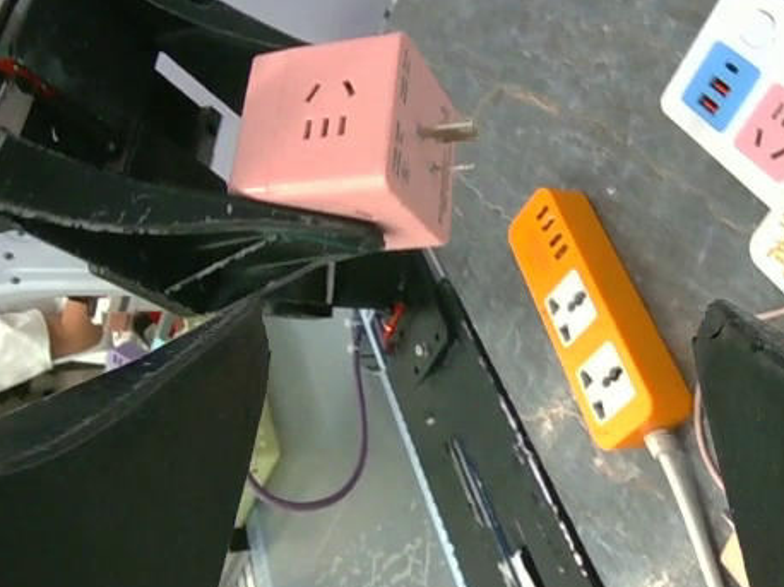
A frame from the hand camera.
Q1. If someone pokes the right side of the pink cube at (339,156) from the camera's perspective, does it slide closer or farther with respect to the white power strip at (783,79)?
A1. Farther

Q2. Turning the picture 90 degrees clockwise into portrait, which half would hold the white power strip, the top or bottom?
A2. Bottom

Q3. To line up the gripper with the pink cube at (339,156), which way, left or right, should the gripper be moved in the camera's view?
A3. Left

